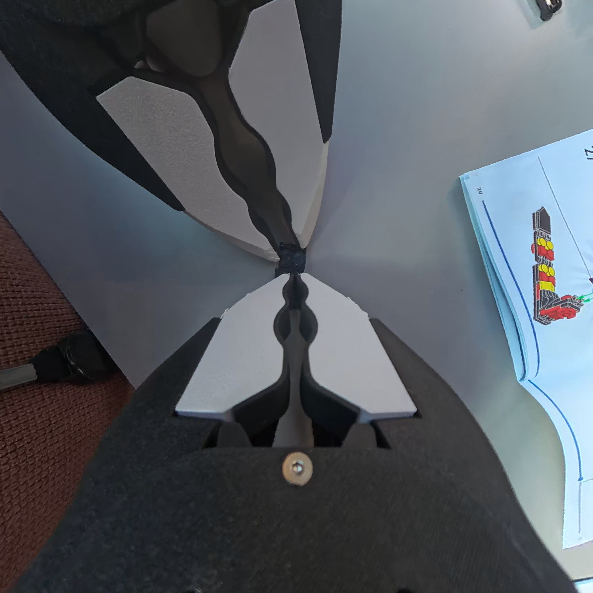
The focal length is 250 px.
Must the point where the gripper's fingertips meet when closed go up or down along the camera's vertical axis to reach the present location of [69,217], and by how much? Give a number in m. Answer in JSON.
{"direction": "up", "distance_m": 0.037}

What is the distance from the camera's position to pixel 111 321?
15.4 centimetres

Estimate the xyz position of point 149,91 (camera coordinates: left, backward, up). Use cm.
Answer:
(4.5, -7.6, 6.3)

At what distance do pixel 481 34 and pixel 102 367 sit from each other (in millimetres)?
297

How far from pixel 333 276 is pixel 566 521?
0.725 ft

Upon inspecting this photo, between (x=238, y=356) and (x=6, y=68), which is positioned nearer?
(x=238, y=356)

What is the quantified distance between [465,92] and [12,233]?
279mm

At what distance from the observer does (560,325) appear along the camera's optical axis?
0.470 ft

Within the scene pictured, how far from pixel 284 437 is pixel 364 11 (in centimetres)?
25.8

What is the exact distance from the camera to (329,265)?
0.153m

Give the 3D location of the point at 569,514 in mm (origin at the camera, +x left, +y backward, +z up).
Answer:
(-175, -160, -140)

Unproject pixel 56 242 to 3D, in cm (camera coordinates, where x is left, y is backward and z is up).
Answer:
(14.4, -15.0, 3.2)

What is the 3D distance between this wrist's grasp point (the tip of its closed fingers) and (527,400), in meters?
0.170

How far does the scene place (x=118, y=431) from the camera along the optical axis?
5.9 cm

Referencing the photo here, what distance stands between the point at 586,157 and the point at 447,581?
21.9 cm

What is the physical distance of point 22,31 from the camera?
63mm

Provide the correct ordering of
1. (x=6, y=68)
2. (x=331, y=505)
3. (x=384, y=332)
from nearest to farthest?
1. (x=331, y=505)
2. (x=384, y=332)
3. (x=6, y=68)

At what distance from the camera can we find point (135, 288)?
0.153m

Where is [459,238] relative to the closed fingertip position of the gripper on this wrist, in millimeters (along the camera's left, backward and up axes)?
(-100, -9, 25)

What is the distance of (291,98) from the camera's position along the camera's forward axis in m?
0.086

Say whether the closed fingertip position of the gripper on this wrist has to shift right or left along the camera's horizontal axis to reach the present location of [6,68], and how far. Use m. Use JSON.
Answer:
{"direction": "left", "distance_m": 0.164}

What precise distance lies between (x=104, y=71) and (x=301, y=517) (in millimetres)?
120

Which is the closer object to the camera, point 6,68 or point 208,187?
point 208,187

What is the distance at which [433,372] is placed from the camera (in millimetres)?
75

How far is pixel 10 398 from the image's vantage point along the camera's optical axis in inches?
4.59

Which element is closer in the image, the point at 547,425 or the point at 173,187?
the point at 173,187

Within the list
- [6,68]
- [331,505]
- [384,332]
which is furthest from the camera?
[6,68]
